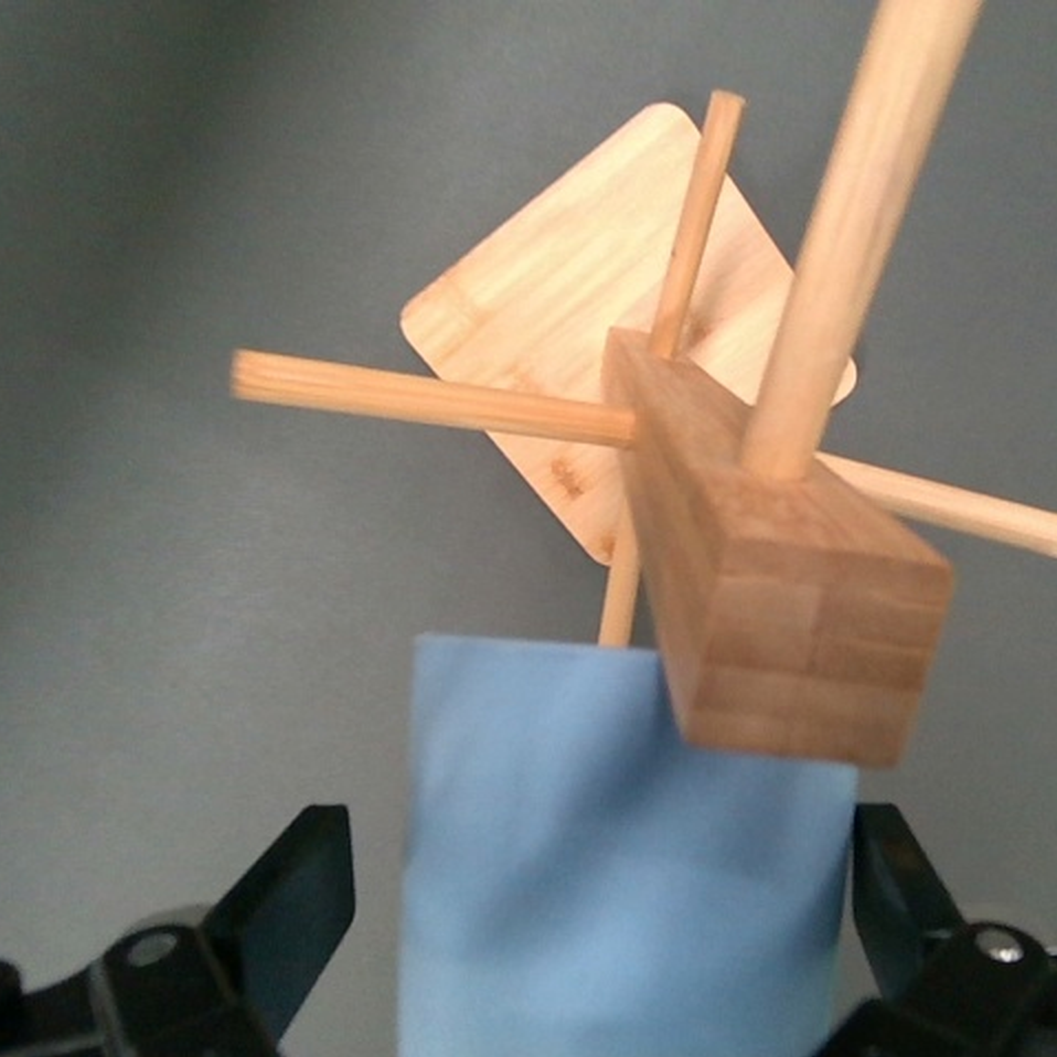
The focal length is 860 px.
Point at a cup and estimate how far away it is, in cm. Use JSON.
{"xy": [614, 861], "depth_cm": 13.6}
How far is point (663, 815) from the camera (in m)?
0.135
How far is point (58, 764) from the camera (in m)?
0.460
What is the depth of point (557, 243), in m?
0.396
